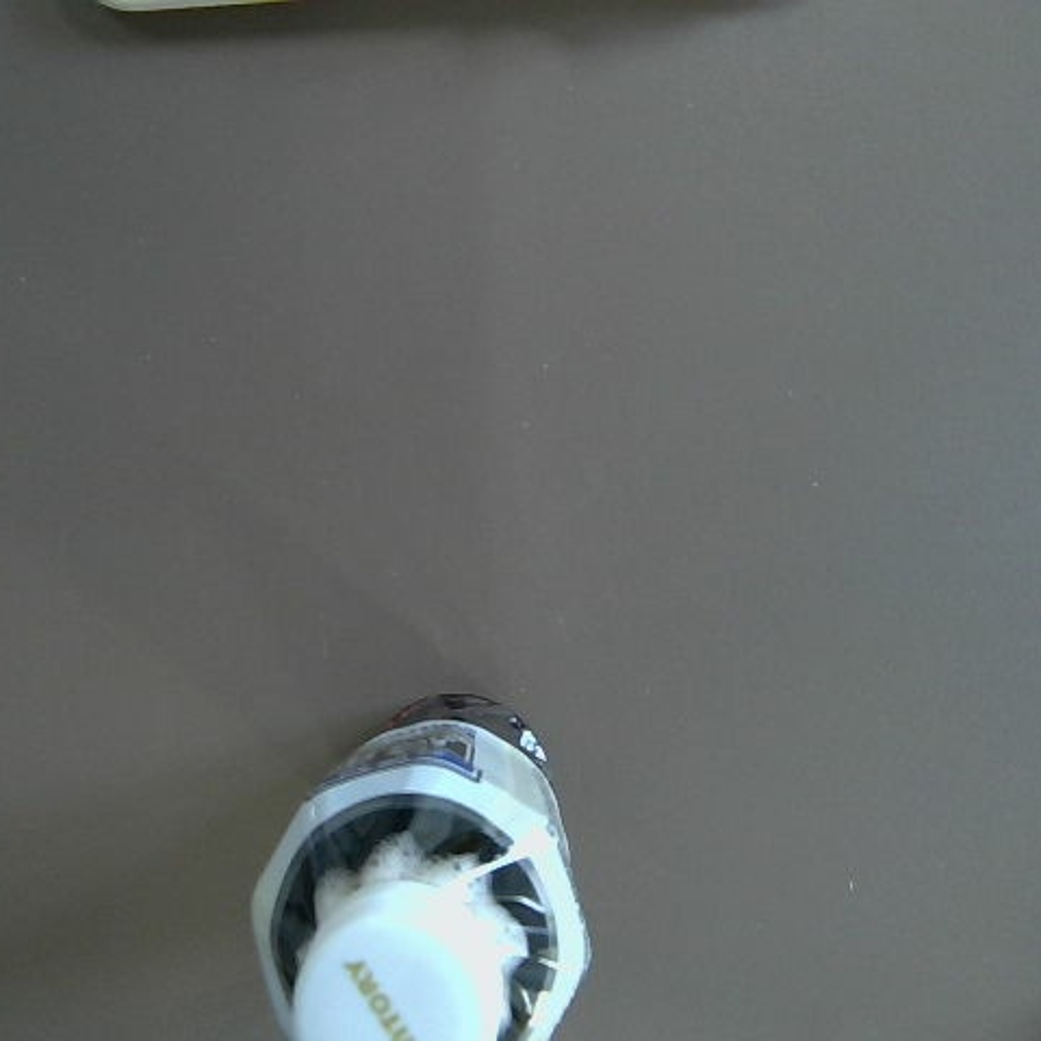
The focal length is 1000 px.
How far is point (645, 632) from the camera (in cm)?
35.4
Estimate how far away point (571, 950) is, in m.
0.19
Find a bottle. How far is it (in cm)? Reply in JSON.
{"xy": [415, 898], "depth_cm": 16.7}
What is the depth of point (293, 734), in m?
0.36
